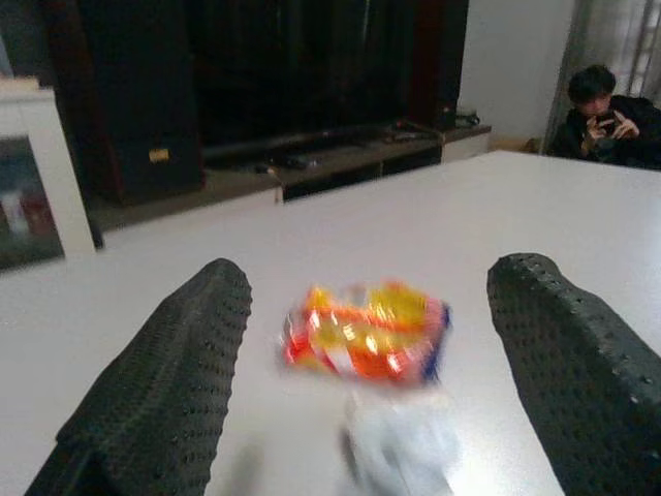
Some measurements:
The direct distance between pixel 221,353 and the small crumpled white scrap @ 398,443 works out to 14.2cm.
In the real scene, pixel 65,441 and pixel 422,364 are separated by 21.8cm, point to point.
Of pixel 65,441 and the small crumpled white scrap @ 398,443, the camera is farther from the small crumpled white scrap @ 398,443.
